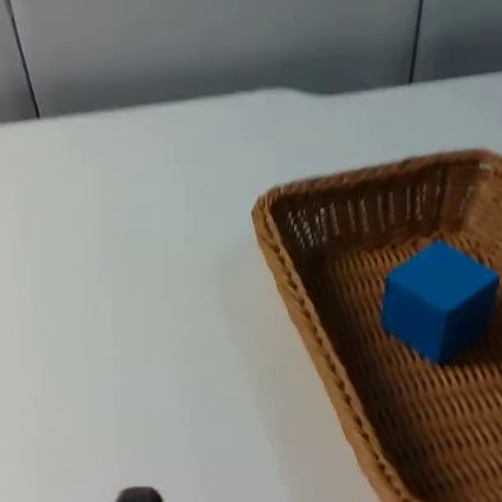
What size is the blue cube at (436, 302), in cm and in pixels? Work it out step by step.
Real span ≈ 6.8 cm
Edge pixels: (411, 345), (464, 255)
Apparent span = √((464 − 411)² + (345 − 255)²) = 104 px
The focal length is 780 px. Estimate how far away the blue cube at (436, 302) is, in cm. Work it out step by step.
Distance from the camera = focal length × real span / apparent span = 780 × 6.8 / 104 = 51.0 cm
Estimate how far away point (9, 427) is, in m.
0.518
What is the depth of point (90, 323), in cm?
58.3
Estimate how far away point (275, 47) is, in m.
0.832
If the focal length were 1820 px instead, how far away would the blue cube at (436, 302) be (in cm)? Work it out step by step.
Distance from the camera = focal length × real span / apparent span = 1820 × 6.8 / 104 = 119.0 cm
